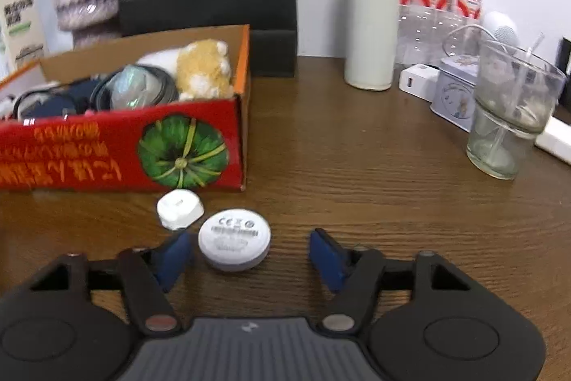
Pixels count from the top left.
The white round disc is the destination. Which way should the tin at (x=453, y=101) be pushed: left or right?
Options: left | right
Answer: left
With the gripper camera view in mind, would the white round disc be narrower than 6.5 centimeters?
Options: Yes | No
Answer: Yes
Which is it for the white flask to reach the white round disc: farther from the camera, or closer to it?
Options: farther | closer
Answer: closer
Which is it in the photo: is the white round disc to the left or to the right of the white flask?
Options: right | left
Answer: left
hey, quick one: if someone slid the white round disc over to the tin at (x=453, y=101), would it be getting closer to the camera or farther from it?
Options: closer | farther
Answer: farther
In the frame, which way do you look from the white round disc to find the white flask: down or up?
Options: down | up
Answer: up
Measured from the tin at (x=453, y=101), is the white flask up or down in the camera frame?
Options: up | down
Answer: up
